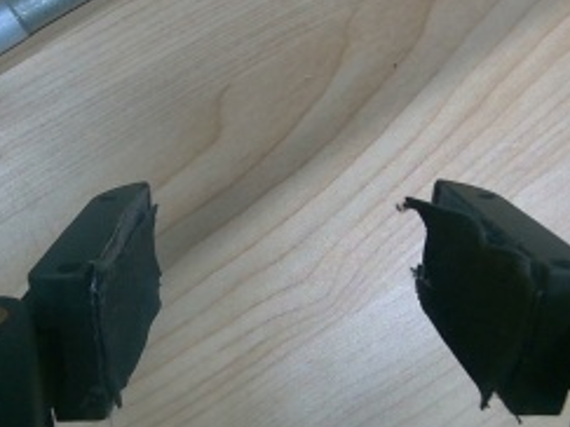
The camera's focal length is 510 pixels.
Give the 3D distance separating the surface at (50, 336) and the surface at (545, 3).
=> Approx. 200 millimeters
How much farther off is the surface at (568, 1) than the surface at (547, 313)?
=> Approx. 116 millimeters
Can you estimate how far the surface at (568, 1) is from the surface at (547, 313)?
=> Approx. 162 millimeters
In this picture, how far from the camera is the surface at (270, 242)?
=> Approx. 167 millimeters
